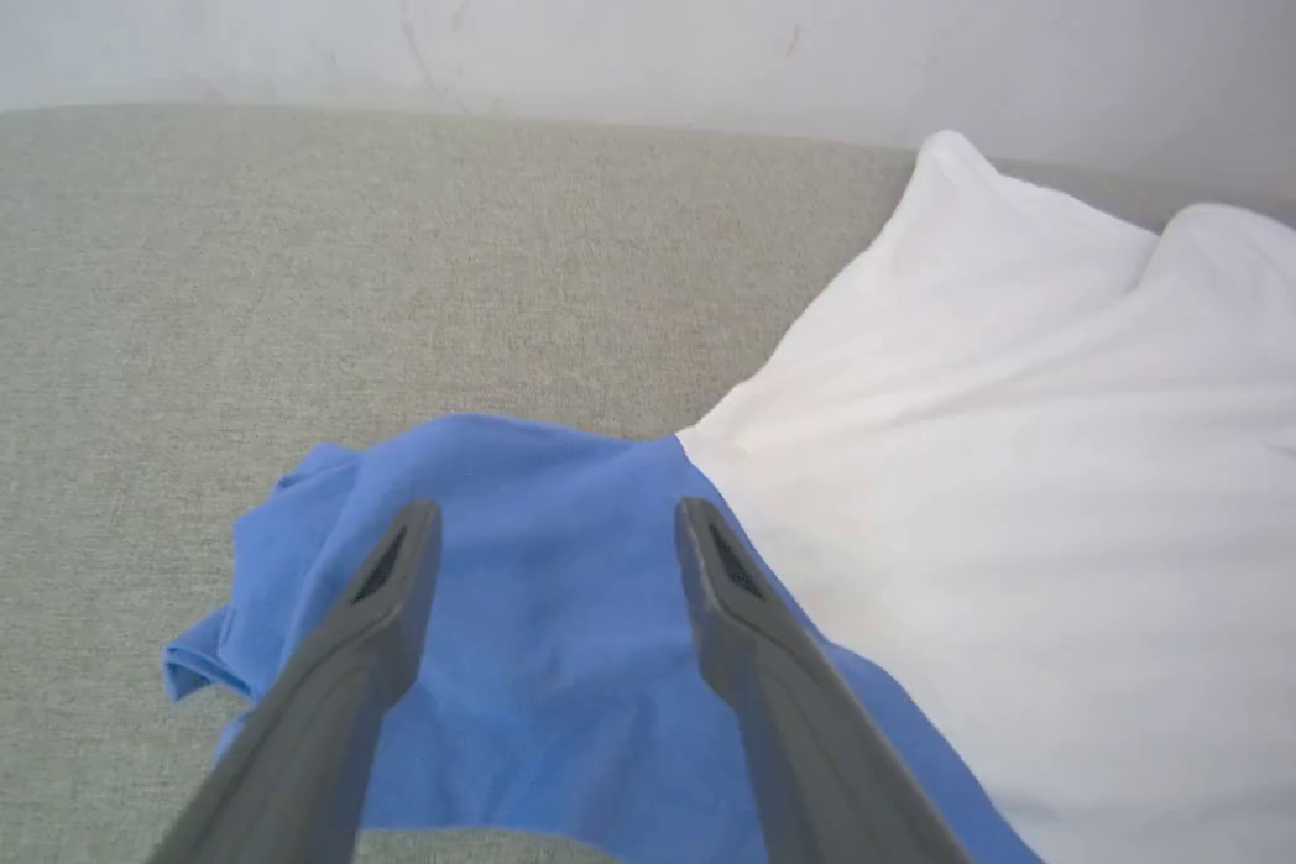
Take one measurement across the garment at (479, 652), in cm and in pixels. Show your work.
Actual size ~ 10.8 cm
Endpoints: (460, 825), (506, 419)
Size in the image = sqrt((506 - 460)**2 + (825 - 419)**2) = 409 px
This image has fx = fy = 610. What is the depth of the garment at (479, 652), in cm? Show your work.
Distance from the camera = focal length * actual size / size in the image = 610 * 10.8 / 409 = 16.1 cm
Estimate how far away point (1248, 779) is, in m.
0.18
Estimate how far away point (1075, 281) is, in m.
0.29
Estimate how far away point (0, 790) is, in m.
0.16
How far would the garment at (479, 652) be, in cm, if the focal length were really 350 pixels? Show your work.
Distance from the camera = focal length * actual size / size in the image = 350 * 10.8 / 409 = 9.2 cm
